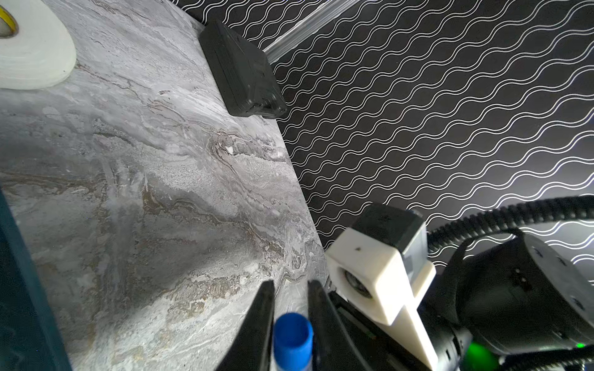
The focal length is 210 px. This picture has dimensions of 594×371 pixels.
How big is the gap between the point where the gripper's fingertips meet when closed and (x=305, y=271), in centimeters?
47.6

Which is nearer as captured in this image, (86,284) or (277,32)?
(86,284)

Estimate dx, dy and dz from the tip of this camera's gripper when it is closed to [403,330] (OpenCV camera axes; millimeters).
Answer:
(63, 31, 22)

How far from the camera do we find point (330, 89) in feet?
2.222

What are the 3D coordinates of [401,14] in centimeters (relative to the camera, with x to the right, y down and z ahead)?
(30.7, -42.3, 58.1)

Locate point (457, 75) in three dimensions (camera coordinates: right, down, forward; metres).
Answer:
(0.429, -0.244, 0.538)

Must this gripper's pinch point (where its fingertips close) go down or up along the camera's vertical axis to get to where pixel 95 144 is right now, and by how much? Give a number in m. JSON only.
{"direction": "up", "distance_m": 0.082}

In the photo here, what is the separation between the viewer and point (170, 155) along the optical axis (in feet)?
0.990

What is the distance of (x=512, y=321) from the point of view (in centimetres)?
14.1

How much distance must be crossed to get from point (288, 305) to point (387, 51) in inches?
26.62

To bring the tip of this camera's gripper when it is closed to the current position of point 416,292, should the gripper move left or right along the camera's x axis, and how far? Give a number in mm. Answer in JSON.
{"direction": "right", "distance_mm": 66}

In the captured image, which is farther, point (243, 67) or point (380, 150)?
point (380, 150)

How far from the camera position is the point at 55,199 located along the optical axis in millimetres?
185

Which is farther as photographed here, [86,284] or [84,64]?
[84,64]

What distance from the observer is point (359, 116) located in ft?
2.117

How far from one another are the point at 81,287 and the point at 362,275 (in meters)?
0.238

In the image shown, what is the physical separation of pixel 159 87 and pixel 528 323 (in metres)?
0.463

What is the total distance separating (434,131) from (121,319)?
0.705m

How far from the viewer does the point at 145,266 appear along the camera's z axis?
0.229 meters

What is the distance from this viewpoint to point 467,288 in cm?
16.4

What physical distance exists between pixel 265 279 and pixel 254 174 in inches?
8.17

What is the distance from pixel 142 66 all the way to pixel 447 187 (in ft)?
2.350

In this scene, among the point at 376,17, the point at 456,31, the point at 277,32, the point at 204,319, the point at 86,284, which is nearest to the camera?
the point at 86,284

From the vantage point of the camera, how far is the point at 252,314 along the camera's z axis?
74 millimetres

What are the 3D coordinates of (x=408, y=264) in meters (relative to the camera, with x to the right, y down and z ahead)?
(0.058, 0.041, 0.103)

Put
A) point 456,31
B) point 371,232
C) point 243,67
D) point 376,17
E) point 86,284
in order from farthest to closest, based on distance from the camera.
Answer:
point 376,17, point 456,31, point 243,67, point 86,284, point 371,232

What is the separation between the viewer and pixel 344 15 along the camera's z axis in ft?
2.115
